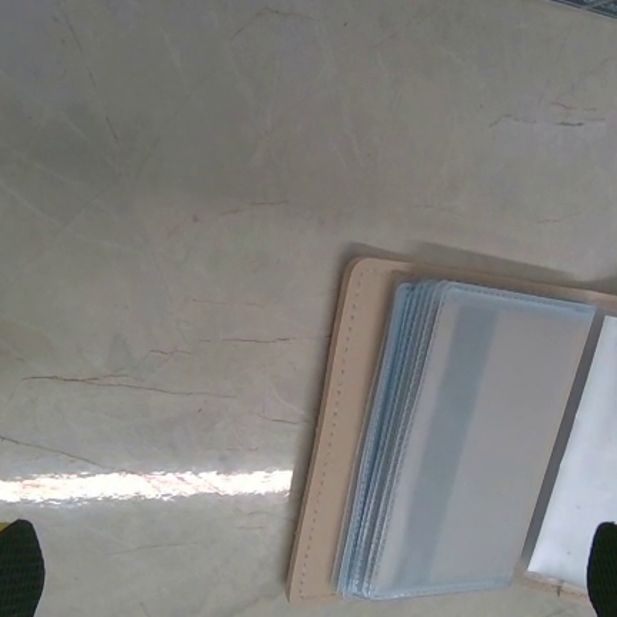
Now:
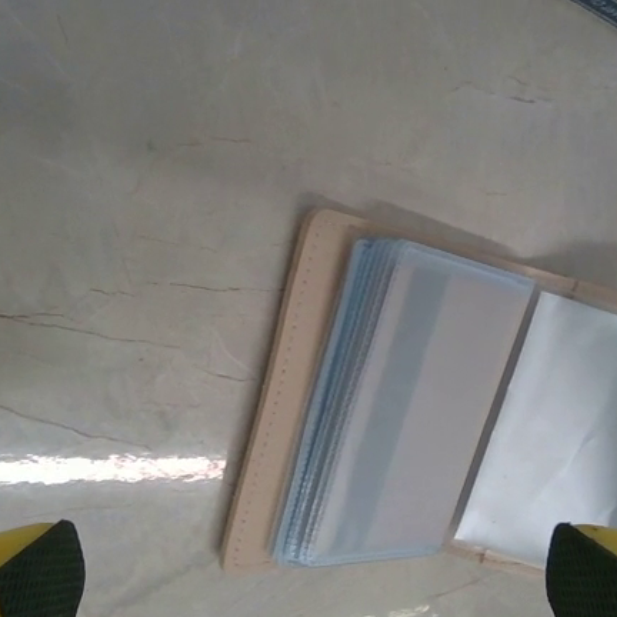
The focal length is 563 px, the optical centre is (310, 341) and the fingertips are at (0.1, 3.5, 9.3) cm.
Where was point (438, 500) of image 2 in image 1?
[505, 533]
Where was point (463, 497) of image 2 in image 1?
[533, 529]
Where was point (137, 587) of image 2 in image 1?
out of view
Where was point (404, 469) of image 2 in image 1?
[465, 503]
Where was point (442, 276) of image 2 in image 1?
[489, 312]
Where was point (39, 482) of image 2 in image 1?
[116, 523]
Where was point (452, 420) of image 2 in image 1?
[513, 453]
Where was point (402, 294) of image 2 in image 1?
[448, 333]
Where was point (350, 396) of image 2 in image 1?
[402, 434]
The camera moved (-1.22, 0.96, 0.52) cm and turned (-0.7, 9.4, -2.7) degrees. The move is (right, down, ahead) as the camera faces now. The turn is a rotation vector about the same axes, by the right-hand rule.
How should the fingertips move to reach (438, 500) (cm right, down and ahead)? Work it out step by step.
Match in image 1: (505, 533)
Lens distortion: small
With the camera's turn undone = (505, 533) rotated by (0.7, -9.4, 2.7) degrees = (397, 524)
Parallax in x = 397 − 438 = -41 px
Pixels from centre = 397 − 310 = 87 px
Depth = (focal length × move right − pixels from centre × move ahead) ÷ parallax = (563 × (-1.22) − 87 × 0.52) ÷ (-41) = (-686.86 − 45.24) ÷ (-41) = -732.1 ÷ (-41) = 17.9 cm
Right of the camera = (x − centre x) × depth ÷ focal length = (438 − 310) × 17.9 ÷ 563 = 4.1 cm
Down from the camera = (y − centre y) × depth ÷ focal length = (500 − 341) × 17.9 ÷ 563 = 5.1 cm
Offset = (right, down, depth) − fingertips = (4.1, 5.1, 17.9) − (0.1, 3.5, 9.3) = (4.0, 1.6, 8.6) cm
If I closed now, would that point be between the fingertips? no
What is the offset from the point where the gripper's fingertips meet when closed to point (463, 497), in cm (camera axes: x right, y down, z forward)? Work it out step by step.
Match in image 1: (533, 529)
Lens distortion: small
With the camera's turn undone = (533, 529) rotated by (0.7, -9.4, 2.7) degrees = (423, 520)
Parallax in x = 423 − 463 = -40 px
Pixels from centre = 423 − 310 = 113 px
Depth = (focal length × move right − pixels from centre × move ahead) ÷ parallax = (563 × (-1.22) − 113 × 0.52) ÷ (-40) = (-686.86 − 58.76) ÷ (-40) = -745.62 ÷ (-40) = 18.6 cm
Right of the camera = (x − centre x) × depth ÷ focal length = (463 − 310) × 18.6 ÷ 563 = 5.1 cm
Down from the camera = (y − centre y) × depth ÷ focal length = (497 − 341) × 18.6 ÷ 563 = 5.2 cm
Offset = (right, down, depth) − fingertips = (5.1, 5.2, 18.6) − (0.1, 3.5, 9.3) = (5.0, 1.7, 9.3) cm
If I closed now, would that point be between the fingertips? no
